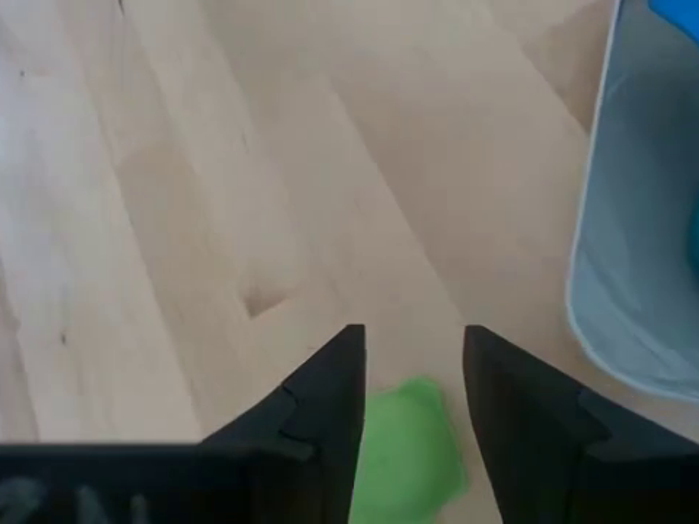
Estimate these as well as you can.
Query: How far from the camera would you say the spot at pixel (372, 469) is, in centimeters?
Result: Looks like 19.3 cm.
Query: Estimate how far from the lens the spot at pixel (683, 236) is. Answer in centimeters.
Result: It's roughly 19.4 cm from the lens.
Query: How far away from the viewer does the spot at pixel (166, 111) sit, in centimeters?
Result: Roughly 29.7 cm.
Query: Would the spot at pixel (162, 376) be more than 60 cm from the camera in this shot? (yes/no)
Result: no
